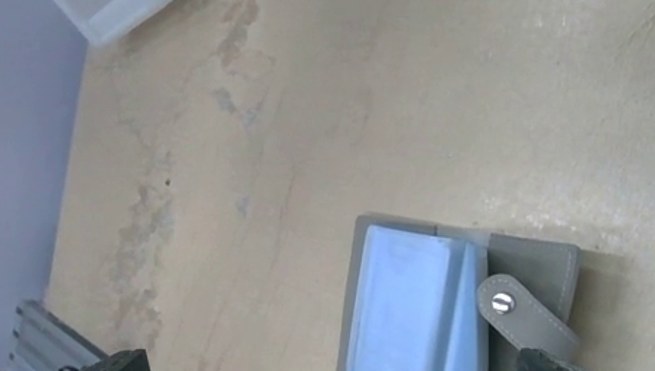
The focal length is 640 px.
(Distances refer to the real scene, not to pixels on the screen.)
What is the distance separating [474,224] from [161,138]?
34.7cm

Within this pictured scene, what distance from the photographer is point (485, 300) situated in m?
0.276

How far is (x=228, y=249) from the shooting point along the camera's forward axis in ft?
1.636

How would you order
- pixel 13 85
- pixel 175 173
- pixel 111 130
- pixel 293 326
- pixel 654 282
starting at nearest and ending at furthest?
pixel 654 282
pixel 293 326
pixel 175 173
pixel 111 130
pixel 13 85

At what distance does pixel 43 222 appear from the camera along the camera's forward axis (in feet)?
2.524

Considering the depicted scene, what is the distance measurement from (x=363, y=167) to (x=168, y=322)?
0.250m

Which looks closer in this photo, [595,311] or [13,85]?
[595,311]

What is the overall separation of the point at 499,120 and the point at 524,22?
0.052 m

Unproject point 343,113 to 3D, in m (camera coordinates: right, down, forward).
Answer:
(0.011, -0.047, 0.430)

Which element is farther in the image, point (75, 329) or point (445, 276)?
point (75, 329)

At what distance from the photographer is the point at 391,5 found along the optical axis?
413mm

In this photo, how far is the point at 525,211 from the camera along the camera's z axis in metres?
0.326

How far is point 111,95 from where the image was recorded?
0.676m

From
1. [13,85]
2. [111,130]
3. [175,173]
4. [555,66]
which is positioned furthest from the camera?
[13,85]

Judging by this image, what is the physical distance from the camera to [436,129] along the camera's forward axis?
1.227 ft

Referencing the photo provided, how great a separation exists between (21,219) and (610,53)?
0.674 metres

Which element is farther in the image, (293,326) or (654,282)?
(293,326)

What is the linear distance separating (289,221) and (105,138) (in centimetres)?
31.0

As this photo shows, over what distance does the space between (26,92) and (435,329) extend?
593 mm

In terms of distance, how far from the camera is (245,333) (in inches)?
18.55

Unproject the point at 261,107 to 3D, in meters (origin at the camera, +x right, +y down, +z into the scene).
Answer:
(-0.050, -0.058, 0.494)

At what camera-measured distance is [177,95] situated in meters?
0.583

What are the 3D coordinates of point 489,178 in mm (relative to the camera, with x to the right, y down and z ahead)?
(88, -3, 344)
